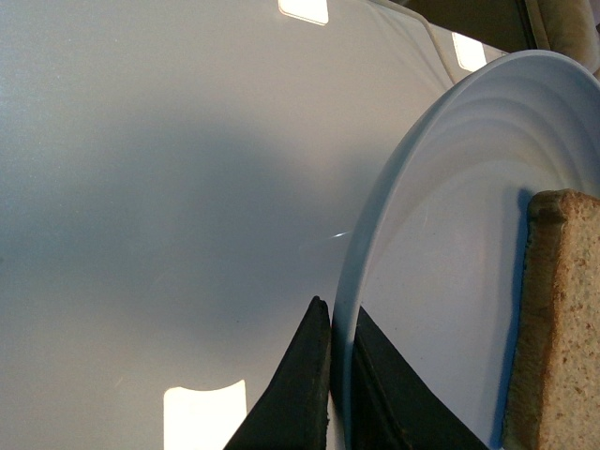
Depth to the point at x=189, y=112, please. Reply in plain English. From the lens, the point at x=189, y=112 is about 345 mm away.
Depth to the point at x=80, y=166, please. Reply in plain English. From the lens, the point at x=80, y=166 is about 290 mm away.
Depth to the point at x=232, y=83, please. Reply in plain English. From the lens, the point at x=232, y=83 is about 373 mm away.
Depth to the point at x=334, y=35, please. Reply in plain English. From the lens, the point at x=334, y=35 is about 457 mm away.
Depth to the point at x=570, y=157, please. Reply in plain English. From the lens, the point at x=570, y=157 is about 166 mm away.
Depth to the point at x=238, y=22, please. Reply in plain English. From the lens, the point at x=238, y=22 is about 394 mm away.
